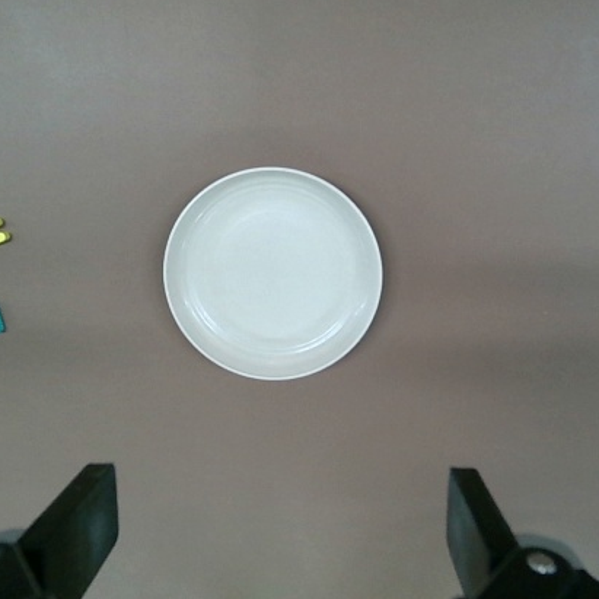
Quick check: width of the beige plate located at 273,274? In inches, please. 8.0in
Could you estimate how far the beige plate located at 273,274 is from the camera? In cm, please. 53.3cm
